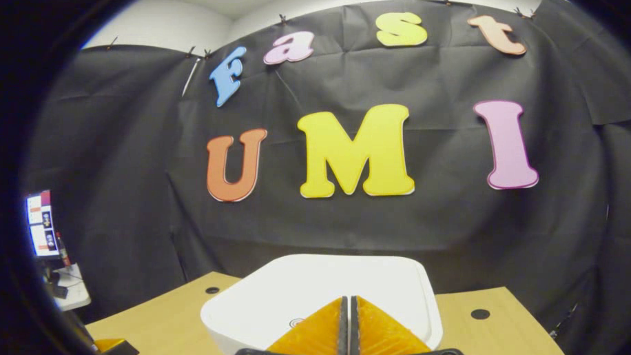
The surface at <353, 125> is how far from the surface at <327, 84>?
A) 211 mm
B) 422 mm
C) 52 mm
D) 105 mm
A) 211 mm
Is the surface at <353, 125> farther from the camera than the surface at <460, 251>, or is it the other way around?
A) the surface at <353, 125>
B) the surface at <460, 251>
A) the surface at <353, 125>
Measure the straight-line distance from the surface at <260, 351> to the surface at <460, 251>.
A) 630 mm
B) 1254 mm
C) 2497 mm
A) 630 mm
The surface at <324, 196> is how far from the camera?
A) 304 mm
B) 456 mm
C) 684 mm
C) 684 mm
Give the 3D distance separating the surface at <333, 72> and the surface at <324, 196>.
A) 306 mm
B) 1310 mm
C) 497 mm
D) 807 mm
C) 497 mm
